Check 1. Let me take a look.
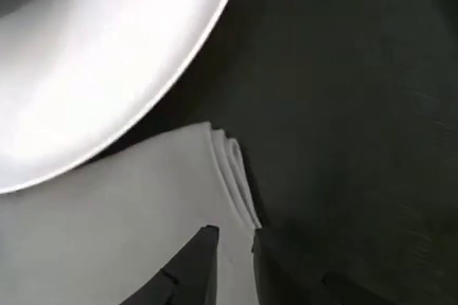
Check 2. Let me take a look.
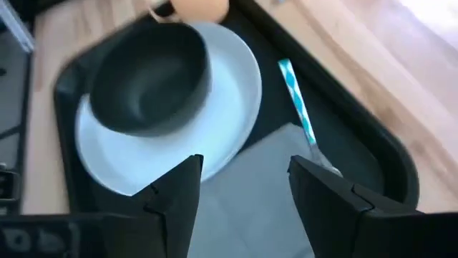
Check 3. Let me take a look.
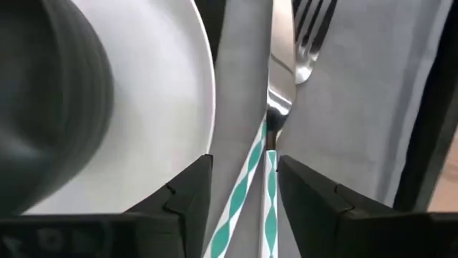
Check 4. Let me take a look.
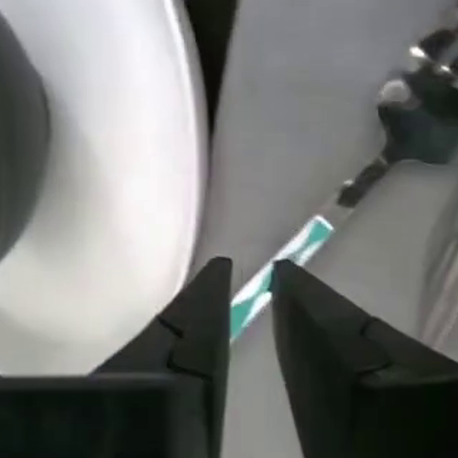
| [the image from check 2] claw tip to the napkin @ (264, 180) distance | 14.9 centimeters |
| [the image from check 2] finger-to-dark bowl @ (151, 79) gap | 25.0 centimeters |
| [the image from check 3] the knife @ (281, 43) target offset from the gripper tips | 2.3 centimeters to the right, then 5.4 centimeters up, then 6.1 centimeters forward |
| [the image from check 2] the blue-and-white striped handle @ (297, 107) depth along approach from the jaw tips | 16.7 centimeters |
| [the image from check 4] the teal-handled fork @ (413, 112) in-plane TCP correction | 3.9 centimeters to the right, then 3.7 centimeters up |
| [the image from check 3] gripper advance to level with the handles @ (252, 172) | 4.3 centimeters |
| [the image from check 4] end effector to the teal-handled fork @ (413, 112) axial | 2.1 centimeters |
